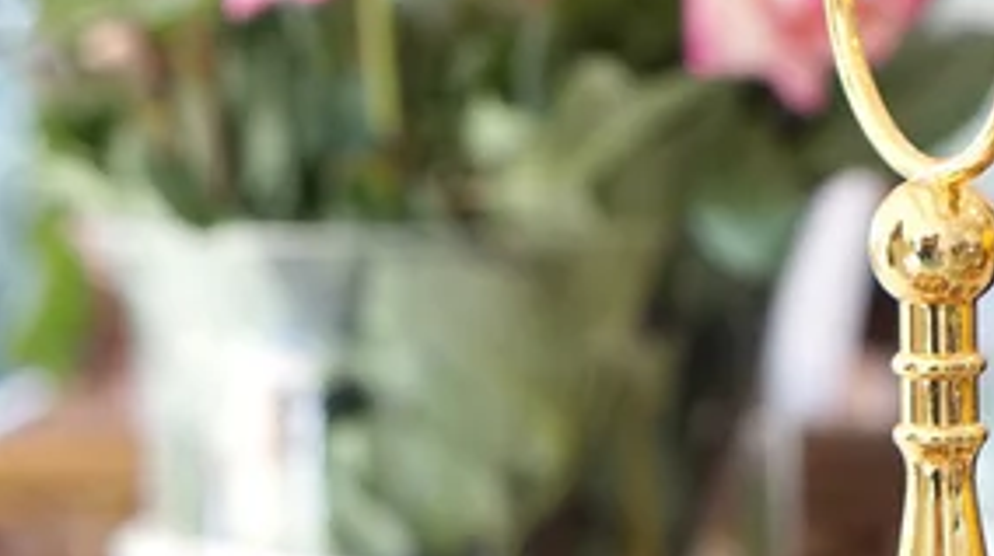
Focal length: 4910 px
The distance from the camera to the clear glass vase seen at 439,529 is 1.021 metres.
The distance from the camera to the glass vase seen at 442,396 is 1.012 metres.
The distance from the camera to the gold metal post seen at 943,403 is 0.733 metres.
